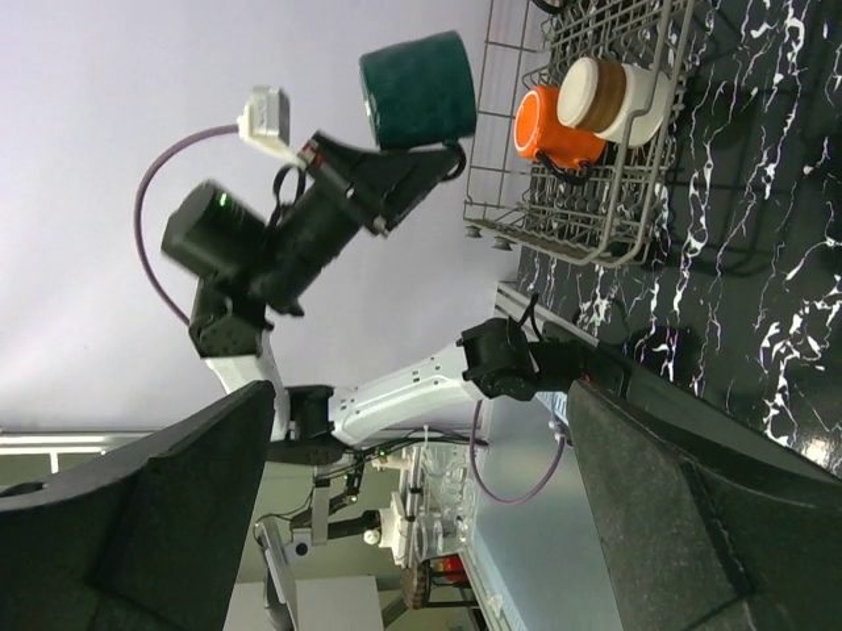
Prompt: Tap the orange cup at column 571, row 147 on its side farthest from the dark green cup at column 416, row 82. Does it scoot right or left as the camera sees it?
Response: left

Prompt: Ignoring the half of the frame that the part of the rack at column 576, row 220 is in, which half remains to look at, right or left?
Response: left

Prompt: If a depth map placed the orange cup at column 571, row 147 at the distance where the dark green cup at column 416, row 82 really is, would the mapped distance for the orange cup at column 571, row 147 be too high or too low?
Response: too low

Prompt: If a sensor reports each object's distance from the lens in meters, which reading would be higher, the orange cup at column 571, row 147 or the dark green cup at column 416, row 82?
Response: the orange cup

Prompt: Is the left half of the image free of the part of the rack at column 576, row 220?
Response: yes

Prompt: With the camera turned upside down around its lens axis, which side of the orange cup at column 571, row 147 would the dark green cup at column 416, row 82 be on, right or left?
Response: right

